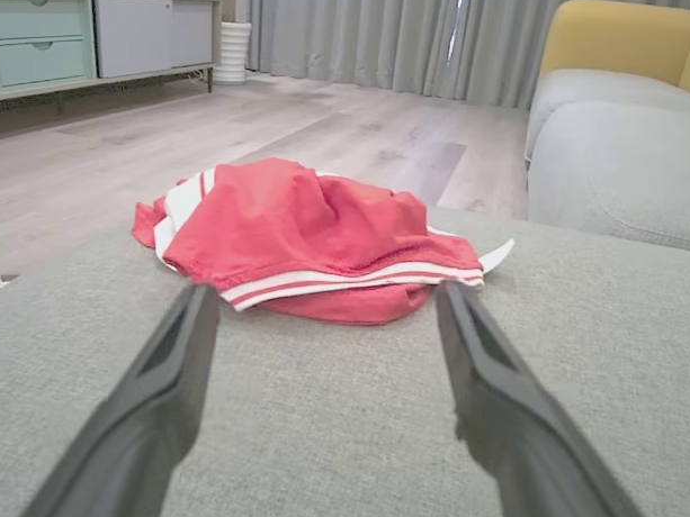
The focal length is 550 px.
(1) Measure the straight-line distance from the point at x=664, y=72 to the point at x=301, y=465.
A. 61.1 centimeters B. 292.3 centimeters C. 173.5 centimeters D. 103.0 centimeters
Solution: B.
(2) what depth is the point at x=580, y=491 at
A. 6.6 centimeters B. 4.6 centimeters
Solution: A.
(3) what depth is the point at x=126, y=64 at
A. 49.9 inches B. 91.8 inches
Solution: B.
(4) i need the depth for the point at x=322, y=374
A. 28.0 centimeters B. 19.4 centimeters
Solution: A.
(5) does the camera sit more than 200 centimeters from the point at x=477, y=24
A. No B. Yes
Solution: B.
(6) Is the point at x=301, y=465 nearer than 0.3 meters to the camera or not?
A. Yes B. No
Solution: A.
